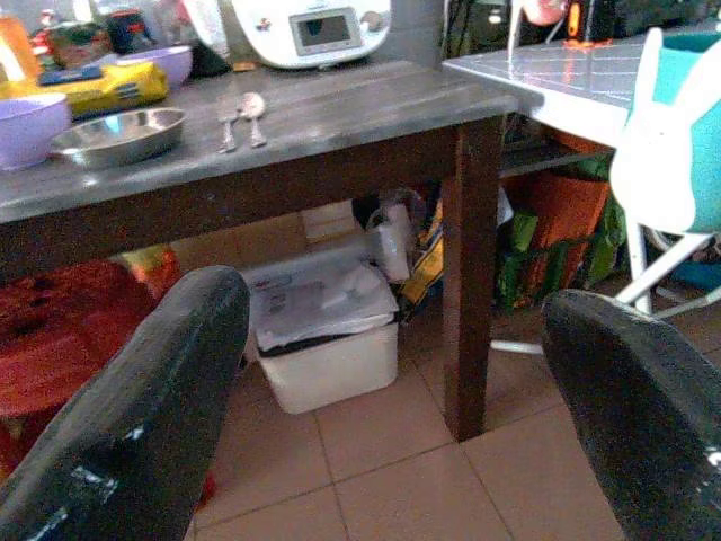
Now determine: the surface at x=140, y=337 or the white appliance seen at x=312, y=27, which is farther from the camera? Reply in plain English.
Looks like the white appliance seen at x=312, y=27.
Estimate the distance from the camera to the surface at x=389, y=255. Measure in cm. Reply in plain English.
About 110.8 centimetres from the camera.
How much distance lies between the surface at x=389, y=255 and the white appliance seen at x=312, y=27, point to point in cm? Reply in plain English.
Around 51.4 centimetres, point to point.
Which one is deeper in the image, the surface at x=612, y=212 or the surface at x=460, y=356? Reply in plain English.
The surface at x=612, y=212 is more distant.
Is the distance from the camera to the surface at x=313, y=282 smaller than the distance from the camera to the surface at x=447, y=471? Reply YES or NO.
NO.
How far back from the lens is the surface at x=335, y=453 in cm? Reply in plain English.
Approximately 99.8 centimetres.
